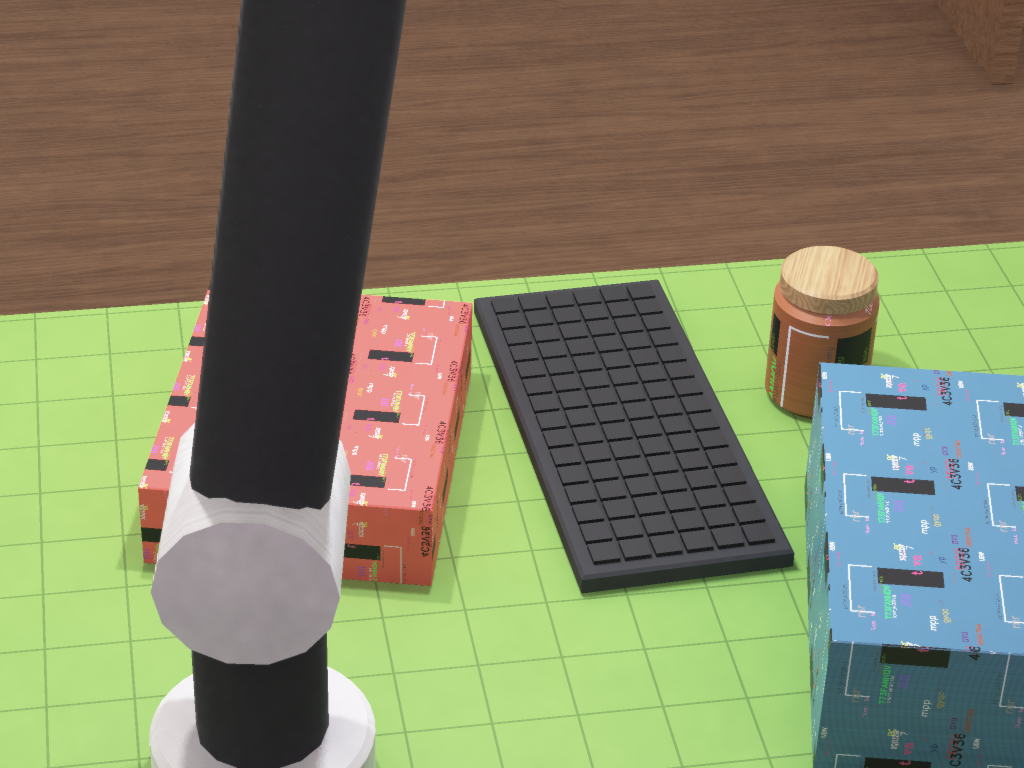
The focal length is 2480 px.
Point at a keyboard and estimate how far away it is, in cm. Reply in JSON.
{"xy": [628, 438], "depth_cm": 155.2}
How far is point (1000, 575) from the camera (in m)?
1.326
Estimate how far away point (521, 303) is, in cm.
167.1
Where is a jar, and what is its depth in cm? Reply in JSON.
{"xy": [819, 321], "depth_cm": 155.2}
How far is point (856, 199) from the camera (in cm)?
346.2
